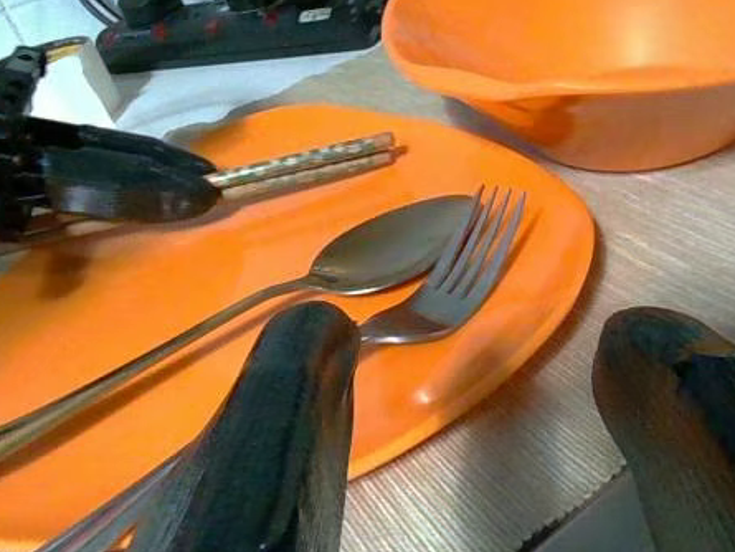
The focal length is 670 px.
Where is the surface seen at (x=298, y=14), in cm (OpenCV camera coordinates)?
(-4.7, -17.9, 46.4)

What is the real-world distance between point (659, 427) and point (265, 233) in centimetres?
19.2

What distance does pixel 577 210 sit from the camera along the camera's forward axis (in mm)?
197

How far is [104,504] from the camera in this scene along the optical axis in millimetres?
152

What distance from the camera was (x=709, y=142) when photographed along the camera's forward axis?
0.21 meters

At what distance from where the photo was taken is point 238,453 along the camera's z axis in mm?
66

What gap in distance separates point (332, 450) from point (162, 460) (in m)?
0.10

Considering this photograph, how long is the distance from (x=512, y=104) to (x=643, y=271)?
2.44 inches

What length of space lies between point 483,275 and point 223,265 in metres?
0.10

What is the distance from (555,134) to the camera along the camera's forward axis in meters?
0.21

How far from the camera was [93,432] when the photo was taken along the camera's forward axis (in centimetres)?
18.5

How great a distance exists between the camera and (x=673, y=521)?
3.08 inches

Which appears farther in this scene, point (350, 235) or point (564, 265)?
point (350, 235)

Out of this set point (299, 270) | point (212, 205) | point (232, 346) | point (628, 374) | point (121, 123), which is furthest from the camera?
point (121, 123)

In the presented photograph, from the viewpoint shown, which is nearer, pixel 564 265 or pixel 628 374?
pixel 628 374

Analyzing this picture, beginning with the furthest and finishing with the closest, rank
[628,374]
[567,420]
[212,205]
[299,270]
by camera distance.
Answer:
1. [212,205]
2. [299,270]
3. [567,420]
4. [628,374]

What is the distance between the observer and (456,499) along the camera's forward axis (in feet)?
0.47

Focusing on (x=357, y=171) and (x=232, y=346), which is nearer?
(x=232, y=346)

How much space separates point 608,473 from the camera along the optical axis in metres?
0.14

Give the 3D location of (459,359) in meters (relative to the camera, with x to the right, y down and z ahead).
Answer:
(0.023, 0.021, 0.165)

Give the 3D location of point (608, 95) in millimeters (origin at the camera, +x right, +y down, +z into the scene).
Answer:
(64, -48, 172)

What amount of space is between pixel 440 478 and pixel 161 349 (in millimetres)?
96

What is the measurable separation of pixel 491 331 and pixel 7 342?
0.544 ft
